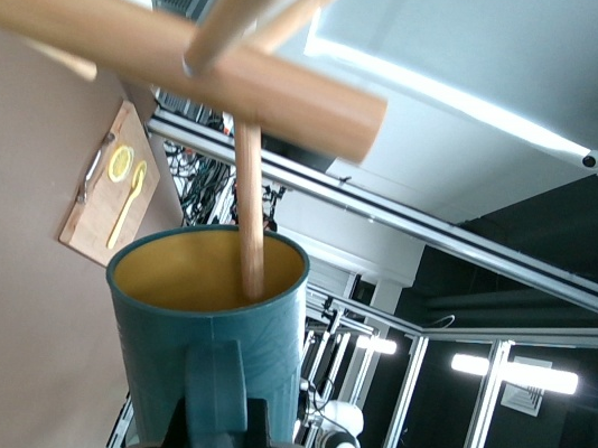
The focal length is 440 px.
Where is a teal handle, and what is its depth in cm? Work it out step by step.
Location: (216, 400)
Edges: (188, 434), (245, 431)
Apparent span = sqrt((245 - 188)^2 + (434 - 431)^2) = 57 px
Actual span: about 1.8 cm
Distance = focal length * actual span / apparent span = 440 * 1.8 / 57 = 13.9 cm
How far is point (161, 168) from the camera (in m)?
1.020
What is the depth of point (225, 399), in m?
0.132
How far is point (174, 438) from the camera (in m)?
0.130
